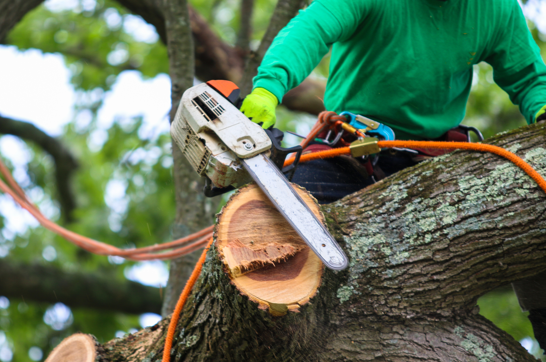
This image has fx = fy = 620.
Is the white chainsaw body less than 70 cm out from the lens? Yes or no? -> no
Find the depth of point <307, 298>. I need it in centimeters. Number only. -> 109
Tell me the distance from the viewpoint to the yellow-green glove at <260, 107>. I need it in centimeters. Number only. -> 126
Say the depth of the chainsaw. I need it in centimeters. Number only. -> 122
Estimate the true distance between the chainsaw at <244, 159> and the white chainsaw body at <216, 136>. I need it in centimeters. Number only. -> 9
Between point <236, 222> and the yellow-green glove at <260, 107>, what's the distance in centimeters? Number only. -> 25
